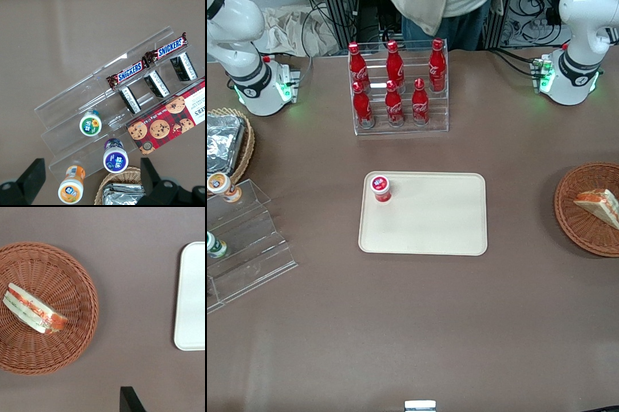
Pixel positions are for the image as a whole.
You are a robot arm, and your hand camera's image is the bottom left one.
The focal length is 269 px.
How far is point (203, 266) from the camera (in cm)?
62.9
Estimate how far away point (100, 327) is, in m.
0.648
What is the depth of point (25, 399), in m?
0.677
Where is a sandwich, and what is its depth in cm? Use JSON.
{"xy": [34, 310], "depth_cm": 57.4}
